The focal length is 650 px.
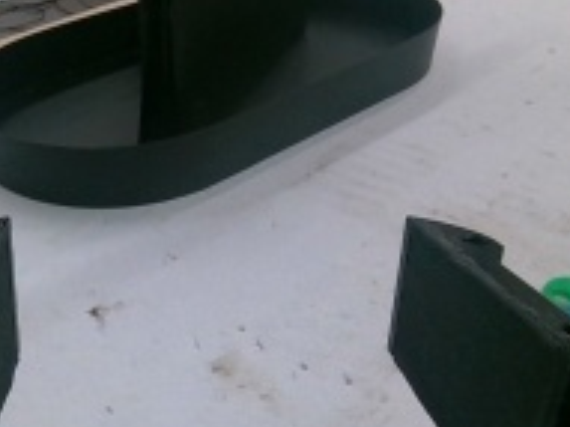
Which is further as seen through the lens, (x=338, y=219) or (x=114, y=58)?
(x=114, y=58)

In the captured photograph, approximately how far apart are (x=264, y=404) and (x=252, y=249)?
0.076 meters

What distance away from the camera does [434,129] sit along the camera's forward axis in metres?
0.348

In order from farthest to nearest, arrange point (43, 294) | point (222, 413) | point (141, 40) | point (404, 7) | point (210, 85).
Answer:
point (404, 7) → point (210, 85) → point (141, 40) → point (43, 294) → point (222, 413)

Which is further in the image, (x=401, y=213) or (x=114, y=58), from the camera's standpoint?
(x=114, y=58)

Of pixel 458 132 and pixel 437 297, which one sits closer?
pixel 437 297

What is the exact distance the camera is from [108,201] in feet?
0.887

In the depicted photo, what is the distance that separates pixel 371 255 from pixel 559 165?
0.118 m

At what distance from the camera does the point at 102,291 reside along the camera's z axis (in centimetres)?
22.8

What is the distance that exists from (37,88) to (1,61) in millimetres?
28

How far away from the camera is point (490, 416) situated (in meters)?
0.090

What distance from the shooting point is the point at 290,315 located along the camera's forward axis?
0.228 meters

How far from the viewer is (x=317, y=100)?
326 mm

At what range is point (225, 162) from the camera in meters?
0.292

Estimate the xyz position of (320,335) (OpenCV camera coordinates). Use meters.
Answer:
(0.011, 0.041, 0.221)

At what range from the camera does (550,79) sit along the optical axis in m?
0.408

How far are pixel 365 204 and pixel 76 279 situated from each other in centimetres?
12.6

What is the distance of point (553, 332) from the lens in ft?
0.266

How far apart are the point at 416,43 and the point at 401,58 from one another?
0.54 inches

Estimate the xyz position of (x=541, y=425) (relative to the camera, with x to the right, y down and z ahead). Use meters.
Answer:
(0.029, 0.025, 0.081)

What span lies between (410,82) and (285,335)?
0.213 m

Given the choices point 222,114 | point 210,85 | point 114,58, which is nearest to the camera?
point 210,85

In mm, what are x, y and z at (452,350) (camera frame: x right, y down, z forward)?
(24, 20, 100)
